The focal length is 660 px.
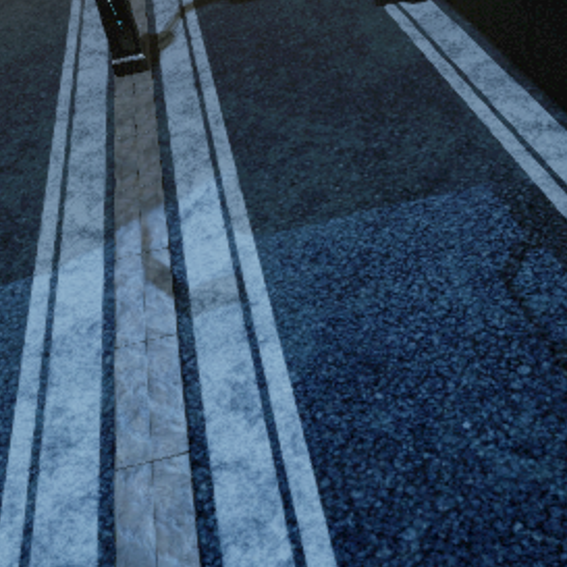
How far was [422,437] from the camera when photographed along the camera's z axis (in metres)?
4.62

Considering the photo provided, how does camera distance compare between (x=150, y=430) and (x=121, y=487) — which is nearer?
(x=121, y=487)

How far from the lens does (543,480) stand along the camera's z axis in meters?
4.25

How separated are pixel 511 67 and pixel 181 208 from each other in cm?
451

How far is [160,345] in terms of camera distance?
5640 mm

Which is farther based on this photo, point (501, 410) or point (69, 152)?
point (69, 152)

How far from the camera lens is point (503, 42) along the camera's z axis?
8592 mm

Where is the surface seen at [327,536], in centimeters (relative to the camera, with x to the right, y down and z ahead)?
(28, 162, 417)

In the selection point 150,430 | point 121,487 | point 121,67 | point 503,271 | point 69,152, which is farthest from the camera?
point 121,67

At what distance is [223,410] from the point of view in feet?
16.6

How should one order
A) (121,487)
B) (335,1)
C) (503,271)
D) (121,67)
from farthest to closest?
(335,1)
(121,67)
(503,271)
(121,487)

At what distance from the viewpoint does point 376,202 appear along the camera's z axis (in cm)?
674

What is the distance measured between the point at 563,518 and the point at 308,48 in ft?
24.8

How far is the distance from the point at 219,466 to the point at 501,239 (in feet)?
10.7

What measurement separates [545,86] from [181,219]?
443 cm

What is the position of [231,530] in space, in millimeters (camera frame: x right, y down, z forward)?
(-345, 1641, 4319)

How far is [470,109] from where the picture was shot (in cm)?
782

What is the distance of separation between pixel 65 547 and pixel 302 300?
2.73 metres

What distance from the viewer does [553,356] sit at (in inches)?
196

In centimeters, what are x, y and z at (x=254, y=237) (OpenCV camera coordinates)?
(-29, -44, 660)

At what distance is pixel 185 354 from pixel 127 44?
5850 millimetres

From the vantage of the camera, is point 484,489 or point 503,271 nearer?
point 484,489

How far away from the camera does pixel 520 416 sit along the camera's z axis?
4.63 meters
